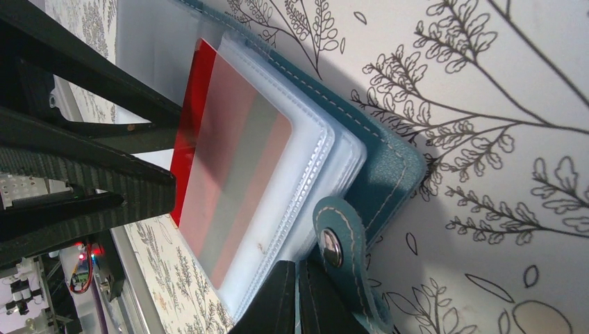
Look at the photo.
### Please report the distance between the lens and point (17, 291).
2.723 metres

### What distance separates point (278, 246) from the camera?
0.093 metres

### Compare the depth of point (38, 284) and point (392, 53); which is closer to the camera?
point (392, 53)

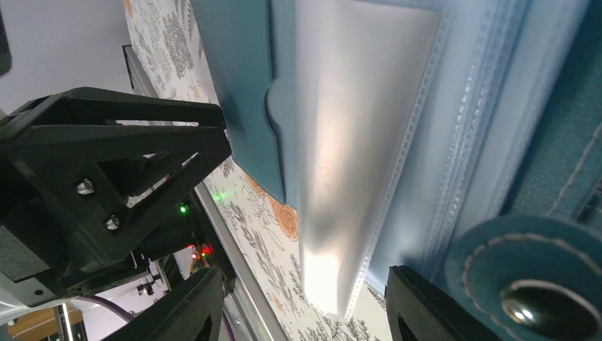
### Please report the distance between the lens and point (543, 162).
0.063 metres

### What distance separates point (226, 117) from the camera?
0.176 metres

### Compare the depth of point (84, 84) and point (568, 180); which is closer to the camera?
point (568, 180)

